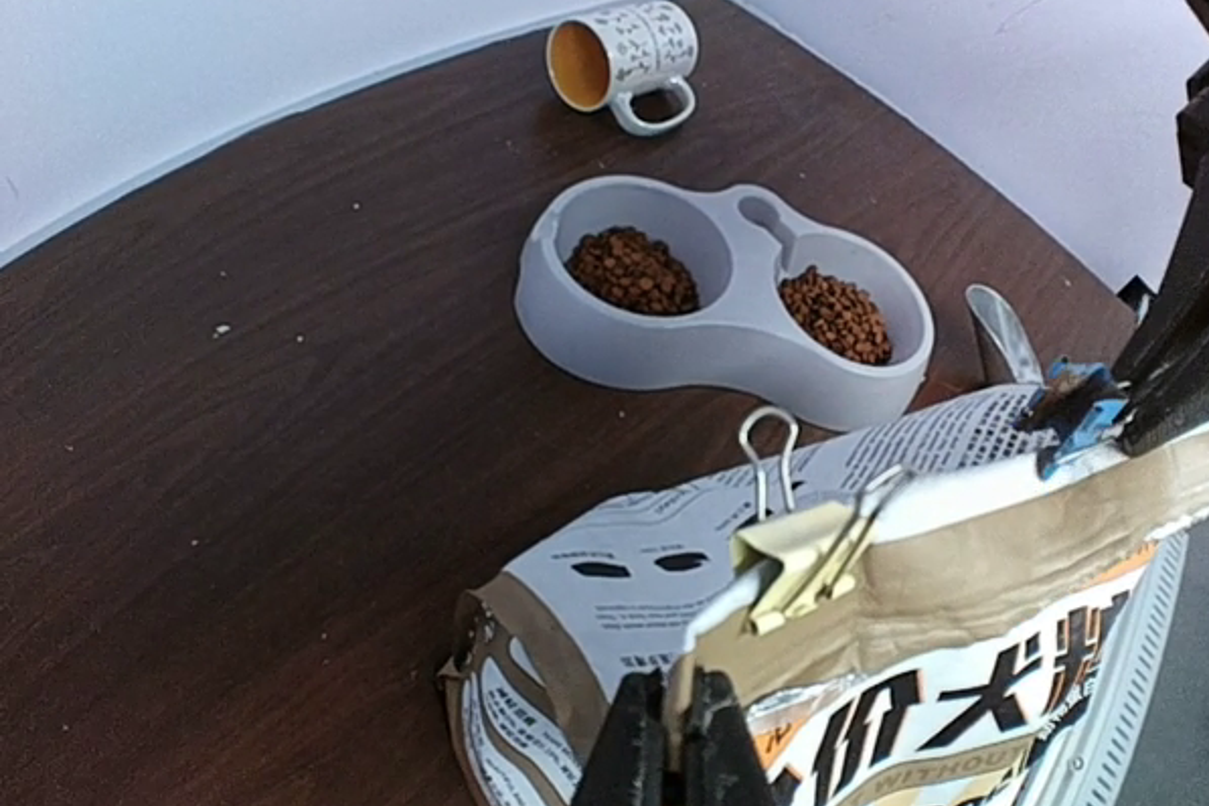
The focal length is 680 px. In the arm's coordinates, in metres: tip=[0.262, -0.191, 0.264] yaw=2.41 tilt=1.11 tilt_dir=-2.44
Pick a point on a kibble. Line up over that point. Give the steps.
Kibble: pixel (835, 310)
Spot straight below the gripper: (538, 770)
Offset right in the picture ≈ 0.178 m
Offset up in the picture ≈ 0.303 m
Picture right, in the arm's axes = (cos(yaw), sin(yaw)) = (cos(2.41), sin(2.41)) = (-0.744, 0.668)
Picture up, in the arm's axes = (-sin(yaw), cos(yaw)) = (-0.668, -0.744)
Move = offset right * picture right + offset up * picture up = 0.178 * (-0.744, 0.668) + 0.303 * (-0.668, -0.744) = (-0.335, -0.107) m
Goal = tip + move = (0.262, -0.191) + (-0.335, -0.107) = (-0.073, -0.298) m
Length of the move = sqrt((-0.335)^2 + (-0.107)^2) = 0.352 m
Lined up before moving (within 0.02 m)? 0.352 >= 0.02, so no
